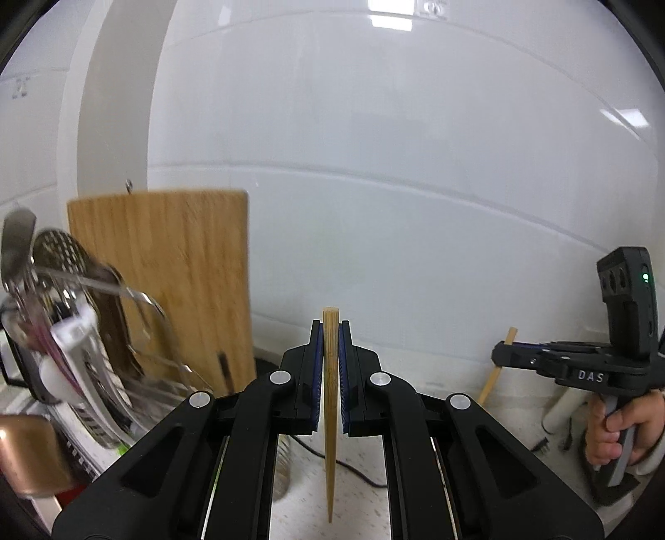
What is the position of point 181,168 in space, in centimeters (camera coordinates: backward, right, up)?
(-44.1, -30.5, 21.3)

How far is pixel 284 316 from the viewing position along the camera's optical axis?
1.679ft

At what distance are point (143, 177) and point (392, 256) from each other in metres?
0.57

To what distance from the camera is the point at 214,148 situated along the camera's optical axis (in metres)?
0.41

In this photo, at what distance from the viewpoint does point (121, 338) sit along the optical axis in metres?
0.16

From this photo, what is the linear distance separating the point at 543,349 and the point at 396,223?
28.7 centimetres

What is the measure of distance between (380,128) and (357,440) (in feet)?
1.75

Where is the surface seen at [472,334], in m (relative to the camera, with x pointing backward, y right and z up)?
(-0.426, 0.276, -0.122)

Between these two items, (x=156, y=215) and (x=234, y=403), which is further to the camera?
(x=156, y=215)

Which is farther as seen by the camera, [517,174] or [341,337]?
[517,174]

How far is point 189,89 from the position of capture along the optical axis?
0.37m

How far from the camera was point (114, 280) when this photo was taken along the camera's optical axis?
0.476 feet

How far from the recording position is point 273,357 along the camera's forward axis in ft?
1.79

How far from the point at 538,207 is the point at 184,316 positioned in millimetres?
520

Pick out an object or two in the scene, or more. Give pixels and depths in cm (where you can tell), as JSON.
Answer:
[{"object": "bamboo chopstick", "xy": [331, 415], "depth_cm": 12.2}, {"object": "white roll", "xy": [561, 411]}, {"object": "bamboo cutting board", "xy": [175, 282], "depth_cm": 21.0}, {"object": "slotted ladle", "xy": [58, 253]}]

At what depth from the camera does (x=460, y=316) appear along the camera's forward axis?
16.54 inches

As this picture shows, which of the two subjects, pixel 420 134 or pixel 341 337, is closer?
pixel 341 337

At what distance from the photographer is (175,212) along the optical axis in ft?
0.60
